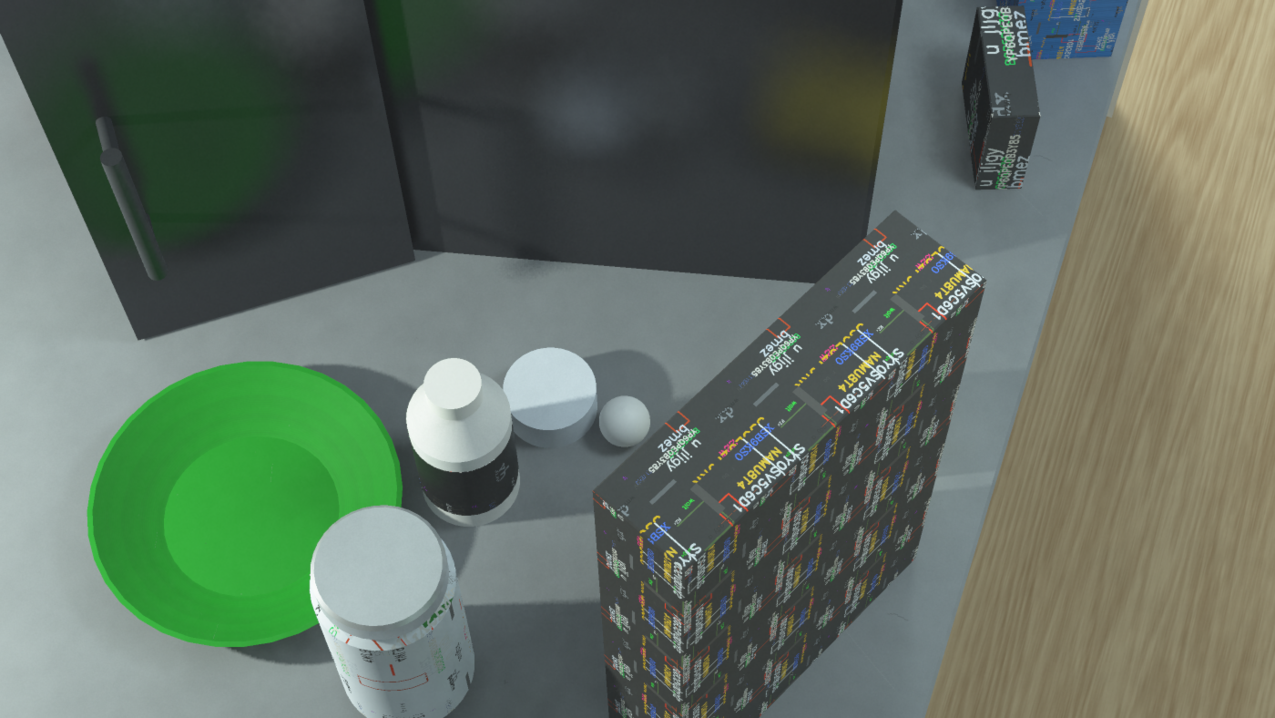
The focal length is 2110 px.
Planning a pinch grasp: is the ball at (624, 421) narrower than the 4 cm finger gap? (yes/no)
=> Yes.
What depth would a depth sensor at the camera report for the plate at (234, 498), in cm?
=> Around 118.9 cm.
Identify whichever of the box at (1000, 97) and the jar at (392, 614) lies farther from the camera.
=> The box.
